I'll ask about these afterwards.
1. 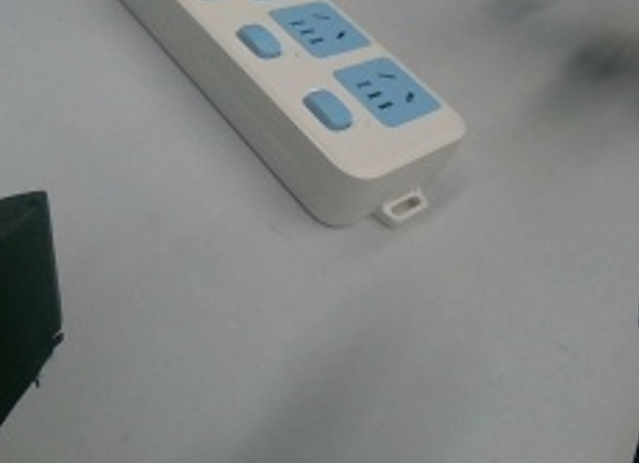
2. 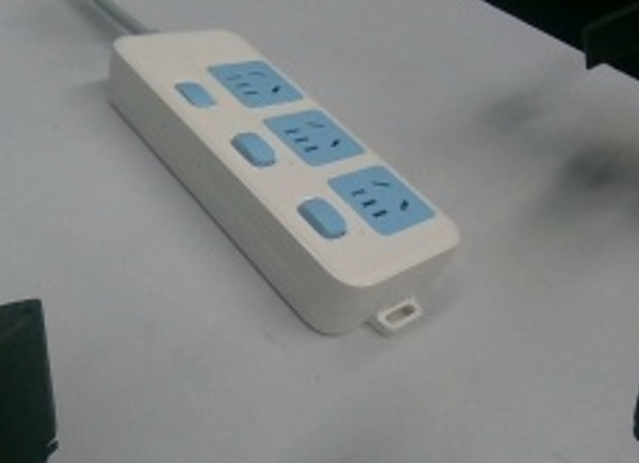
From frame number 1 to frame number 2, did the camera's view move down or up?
up
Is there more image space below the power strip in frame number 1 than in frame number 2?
yes
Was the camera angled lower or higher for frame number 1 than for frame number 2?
lower
